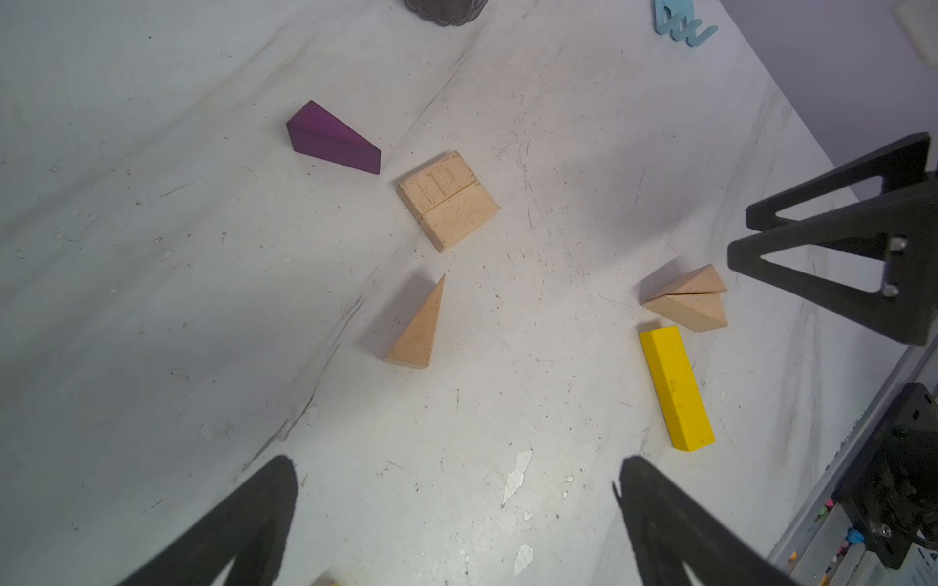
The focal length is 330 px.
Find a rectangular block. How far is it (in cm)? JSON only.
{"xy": [666, 355], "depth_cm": 27.0}
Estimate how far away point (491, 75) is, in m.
0.314
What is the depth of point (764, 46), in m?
0.485
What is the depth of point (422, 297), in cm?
23.9
